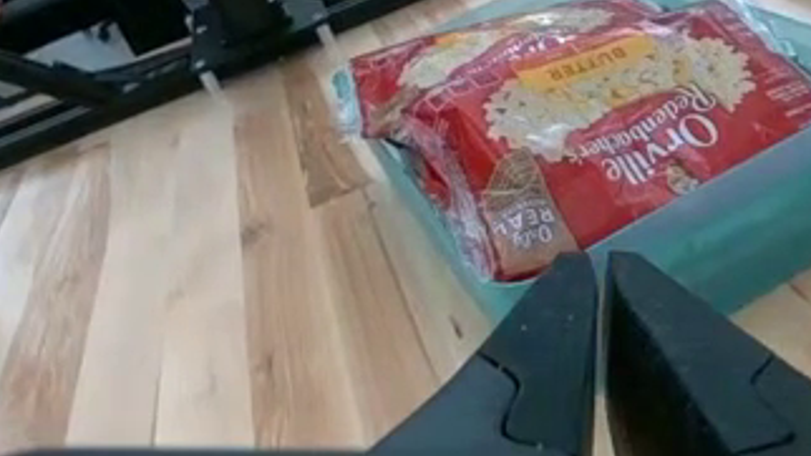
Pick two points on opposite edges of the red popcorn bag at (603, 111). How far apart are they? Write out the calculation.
True size ≈ 15.8 cm
Edges: (436, 203), (752, 31)
Size in the image = √((752 - 436)² + (203 - 31)²) = 360 px
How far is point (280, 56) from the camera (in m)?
0.739
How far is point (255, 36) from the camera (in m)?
0.730
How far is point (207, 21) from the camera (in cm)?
77.9
